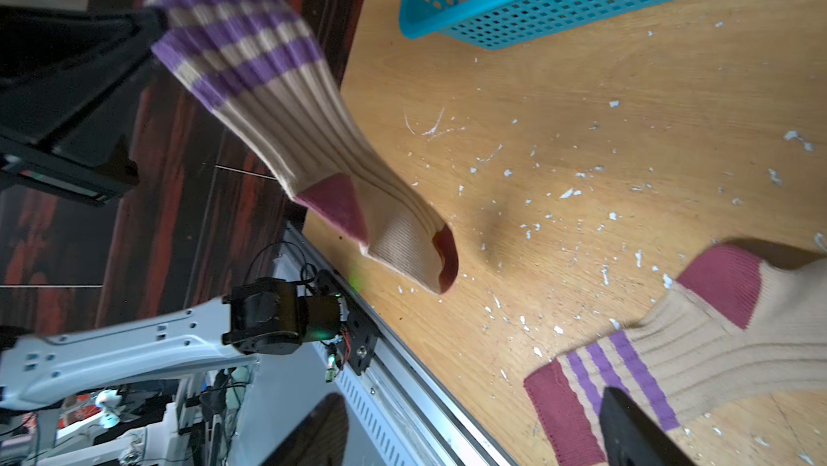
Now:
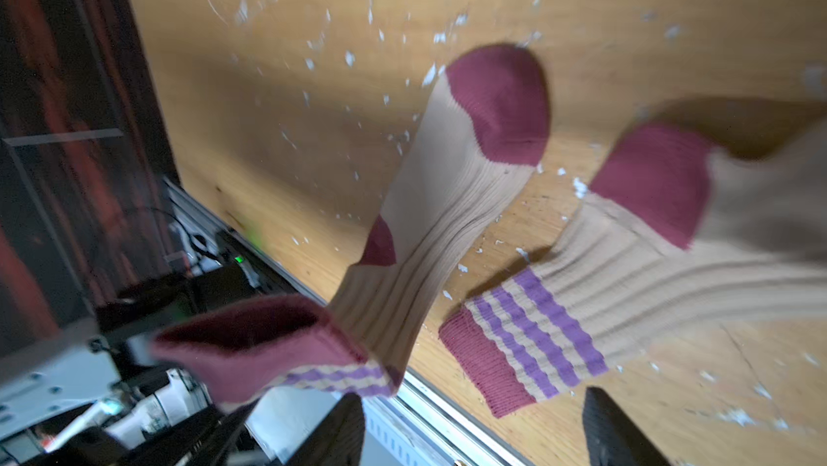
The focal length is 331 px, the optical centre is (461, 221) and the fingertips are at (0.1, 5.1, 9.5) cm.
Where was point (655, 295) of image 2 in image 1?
[721, 363]
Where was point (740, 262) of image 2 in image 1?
[784, 343]
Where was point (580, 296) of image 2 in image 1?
[661, 358]
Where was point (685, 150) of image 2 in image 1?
[743, 261]
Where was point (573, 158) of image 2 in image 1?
[665, 261]
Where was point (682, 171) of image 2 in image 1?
[742, 274]
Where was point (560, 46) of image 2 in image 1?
[663, 194]
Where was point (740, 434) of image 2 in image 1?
out of view
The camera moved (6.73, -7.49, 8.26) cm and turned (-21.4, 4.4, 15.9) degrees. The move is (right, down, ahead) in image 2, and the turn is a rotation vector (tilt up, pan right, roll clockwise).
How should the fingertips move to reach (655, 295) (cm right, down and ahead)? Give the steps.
Match in image 1: (721, 363)
Lens distortion: small
Without the rotation = (721, 363) rotated by (21.4, -4.4, -15.9) degrees = (682, 165)
Shift in y = 165 - 295 = -130 px
Pixels from centre = 165 - 221 = -56 px
Depth = (focal length * move down - pixels from centre * move ahead) / shift = (331 * (-7.49) - (-56) * 8.26) / (-130) = (-2479.19 - (-462.56)) / (-130) = -2016.63 / (-130) = 15.5 cm
Right of the camera ≈ 9.1 cm
Down from the camera ≈ 3.2 cm
Offset = (right, down, depth) - fingertips = (9.1, 3.2, 15.5) - (0.1, 5.1, 9.5) = (9.0, -1.9, 6.0) cm
Between the fingers? no
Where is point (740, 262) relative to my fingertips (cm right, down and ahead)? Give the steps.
Match in image 1: (784, 343)
Lens distortion: small
Without the rotation = (784, 343) rotated by (21.4, -4.4, -15.9) degrees = (736, 131)
Shift in y = 131 - 262 = -131 px
Pixels from centre = 131 - 221 = -90 px
Depth = (focal length * move down - pixels from centre * move ahead) / shift = (331 * (-7.49) - (-90) * 8.26) / (-131) = (-2479.19 - (-743.4)) / (-131) = -1735.79 / (-131) = 13.3 cm
Right of the camera ≈ 11.3 cm
Down from the camera ≈ 1.5 cm
Offset = (right, down, depth) - fingertips = (11.3, 1.5, 13.3) - (0.1, 5.1, 9.5) = (11.2, -3.6, 3.8) cm
Between the fingers? no
